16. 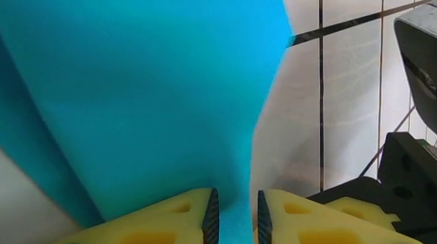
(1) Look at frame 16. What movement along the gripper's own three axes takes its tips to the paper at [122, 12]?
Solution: Should be 2.2 cm left, 5.1 cm up and 0.2 cm back.
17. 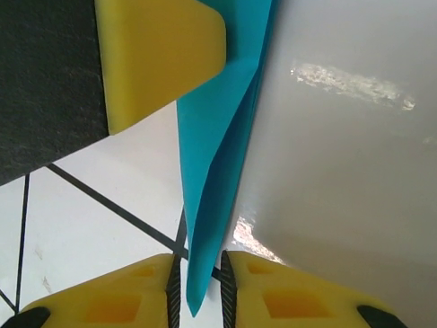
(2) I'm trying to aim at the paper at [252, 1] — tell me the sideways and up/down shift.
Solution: 1.4 cm right and 6.3 cm up should do it.
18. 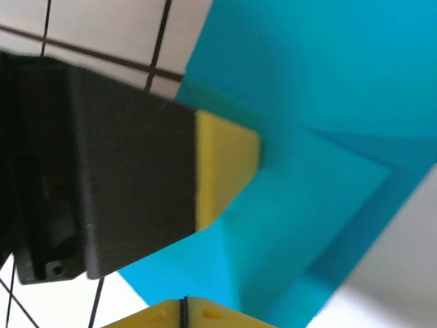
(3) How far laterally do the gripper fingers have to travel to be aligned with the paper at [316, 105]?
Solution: I'd say 4.4 cm right.
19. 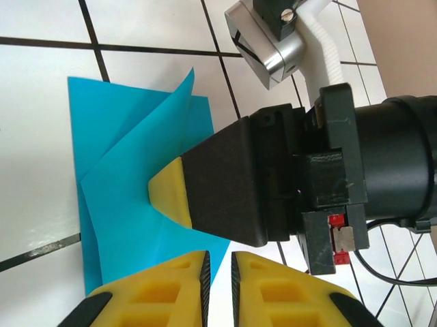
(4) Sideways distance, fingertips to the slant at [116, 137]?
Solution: Something like 5.9 cm left.
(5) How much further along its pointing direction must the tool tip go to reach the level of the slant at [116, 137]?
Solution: Approximately 7.4 cm.
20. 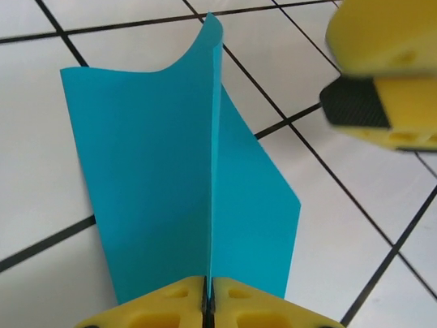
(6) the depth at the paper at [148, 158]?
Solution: That's 14.8 cm.
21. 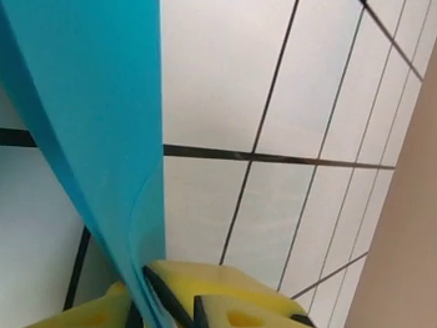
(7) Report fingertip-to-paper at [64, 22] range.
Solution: Estimated at 6.4 cm.
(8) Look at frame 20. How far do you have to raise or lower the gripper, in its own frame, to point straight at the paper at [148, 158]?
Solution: Roughly 1.3 cm up.
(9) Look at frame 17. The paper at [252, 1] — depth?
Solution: It's about 9.5 cm away.
